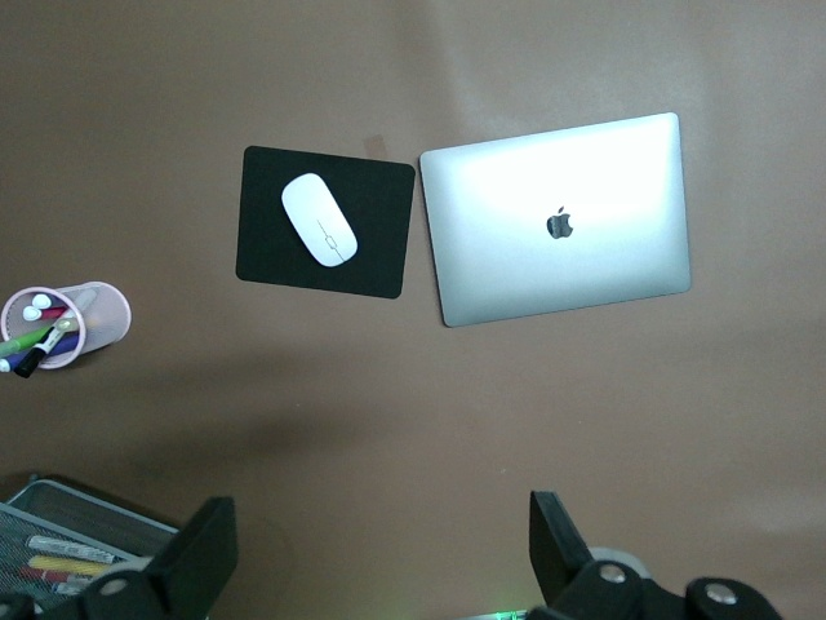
Physically, the silver-grey laptop seen at (555, 220) is about 11.9 in in length.
Looking through the camera, the white mouse seen at (311, 207) is about 23.1 in away.
From the image, the width of the white mouse seen at (311, 207) is estimated at 2.2 in.
In the real world, the longest dimension of the white mouse seen at (311, 207) is about 4.5 in.
The range from the camera to the silver-grey laptop seen at (555, 220) is 23.5 in.
Edge to edge, the silver-grey laptop seen at (555, 220) spans 8.3 in.
